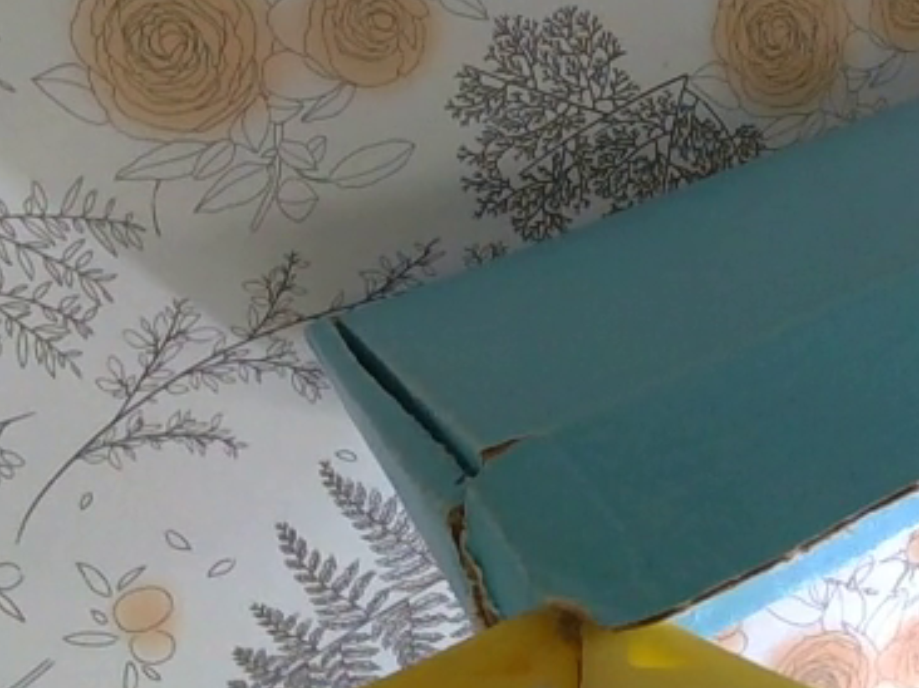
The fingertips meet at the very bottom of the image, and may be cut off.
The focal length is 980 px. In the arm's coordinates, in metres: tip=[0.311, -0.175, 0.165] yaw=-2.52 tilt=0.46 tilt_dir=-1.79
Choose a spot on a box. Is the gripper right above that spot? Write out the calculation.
Box: pixel (649, 418)
Where the gripper would land: (540, 599)
Gap right in the picture ~ 0.018 m
Gap up in the picture ~ 0.015 m
Picture right, in the arm's axes = (cos(yaw), sin(yaw)) = (cos(-2.52), sin(-2.52)) = (-0.813, -0.582)
Picture up, in the arm's axes = (-sin(yaw), cos(yaw)) = (0.582, -0.813)
Move = gap right * picture right + gap up * picture up = 0.018 * (-0.813, -0.582) + 0.015 * (0.582, -0.813) = (-0.006, -0.023) m
New position = tip + move = (0.311, -0.175) + (-0.006, -0.023) = (0.305, -0.198) m
Length of the move = sqrt((-0.006)**2 + (-0.023)**2) = 0.024 m
Lined up (within 0.02 m)? 0.024 >= 0.02, so no
